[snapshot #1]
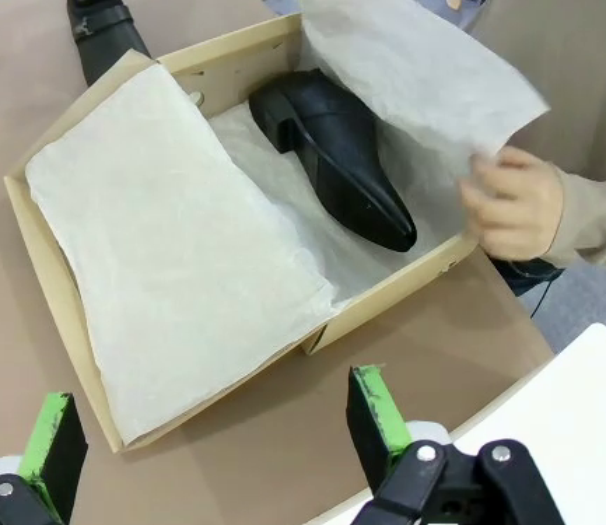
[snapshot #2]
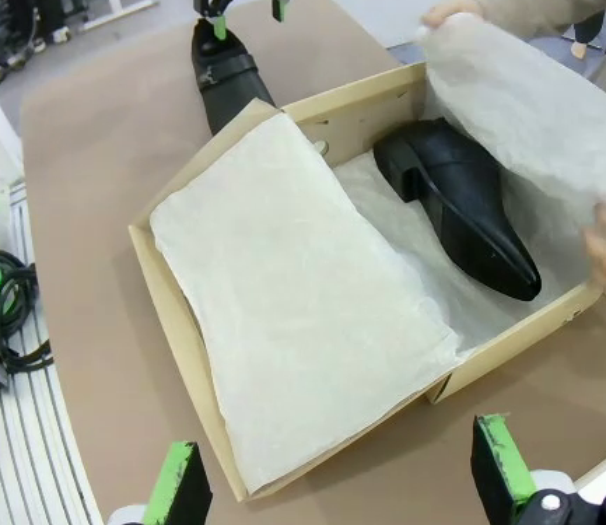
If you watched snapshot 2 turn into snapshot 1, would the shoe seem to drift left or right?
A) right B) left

B

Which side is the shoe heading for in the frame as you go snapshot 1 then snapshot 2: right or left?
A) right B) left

A

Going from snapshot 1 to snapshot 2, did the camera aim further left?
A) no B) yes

B

